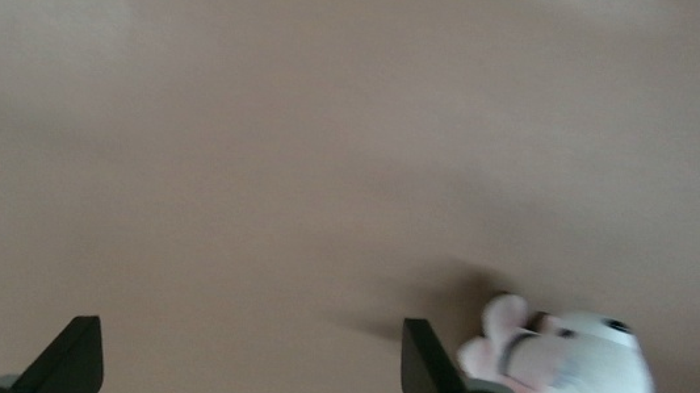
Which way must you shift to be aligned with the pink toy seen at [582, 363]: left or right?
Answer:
Right
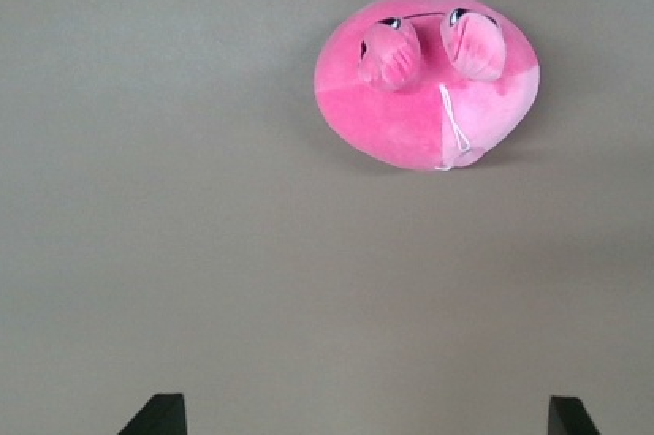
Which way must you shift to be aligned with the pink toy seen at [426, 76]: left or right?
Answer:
Right
